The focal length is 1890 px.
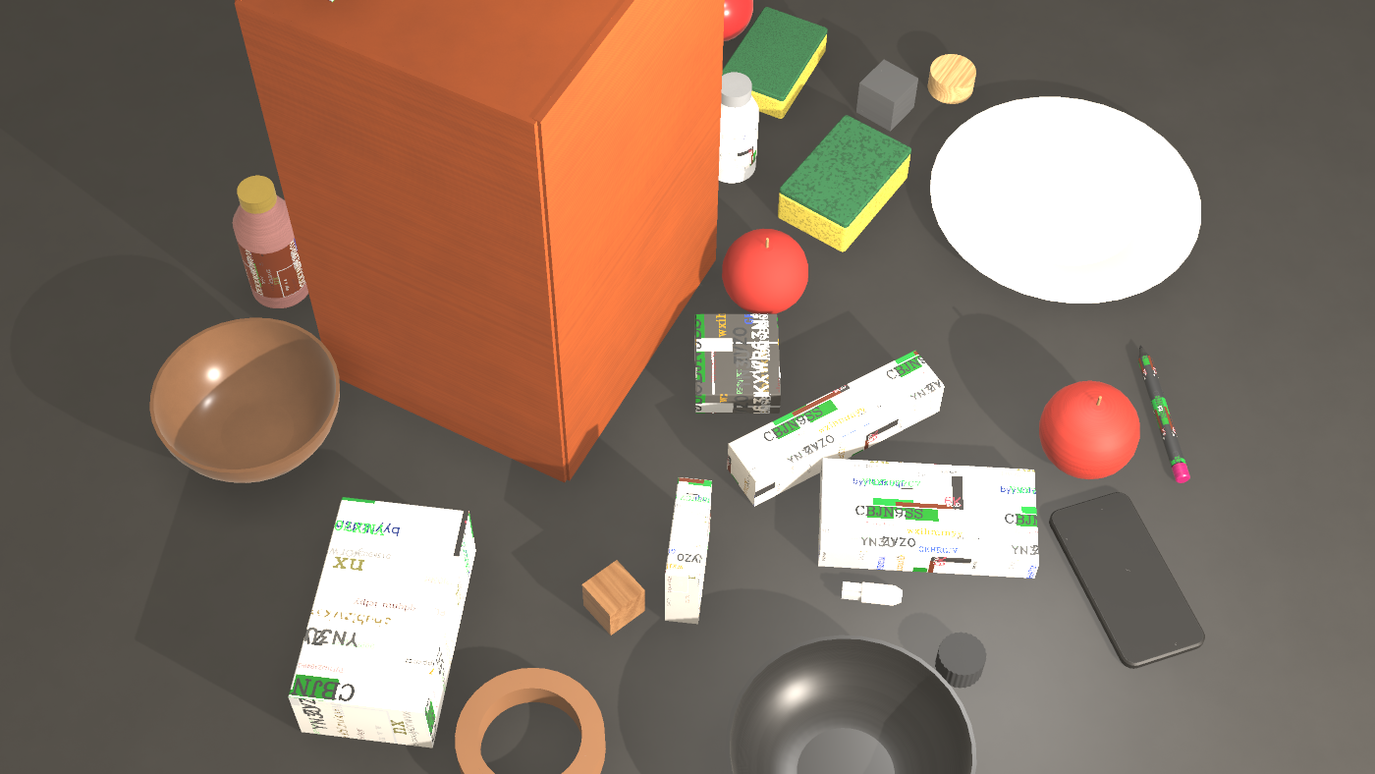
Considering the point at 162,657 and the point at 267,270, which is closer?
the point at 162,657

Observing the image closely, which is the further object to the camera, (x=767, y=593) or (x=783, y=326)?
(x=783, y=326)

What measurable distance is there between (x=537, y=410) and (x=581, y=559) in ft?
0.414

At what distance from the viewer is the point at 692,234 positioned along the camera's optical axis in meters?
1.568

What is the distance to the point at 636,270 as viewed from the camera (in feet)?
4.828

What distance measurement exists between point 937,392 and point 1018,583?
172 mm

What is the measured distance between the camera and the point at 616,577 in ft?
4.729

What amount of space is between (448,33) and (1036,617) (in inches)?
25.04

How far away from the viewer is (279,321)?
1.544m

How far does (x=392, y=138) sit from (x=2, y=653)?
1.704ft

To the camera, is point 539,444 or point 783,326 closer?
point 539,444

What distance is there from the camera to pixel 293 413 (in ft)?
5.116

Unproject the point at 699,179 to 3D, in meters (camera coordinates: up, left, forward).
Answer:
(0.168, -0.010, 1.525)

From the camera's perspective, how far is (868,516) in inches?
58.45

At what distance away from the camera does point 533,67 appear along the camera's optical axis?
3.960 feet

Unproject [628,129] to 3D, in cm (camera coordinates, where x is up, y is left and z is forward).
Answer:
(18.1, 4.2, 132.8)

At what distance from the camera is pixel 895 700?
1.406 metres

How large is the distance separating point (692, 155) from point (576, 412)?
221mm

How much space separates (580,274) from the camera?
4.457ft

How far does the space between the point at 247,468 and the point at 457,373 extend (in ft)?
0.652

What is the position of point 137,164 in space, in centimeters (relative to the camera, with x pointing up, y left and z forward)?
(20.2, 50.0, 171.8)
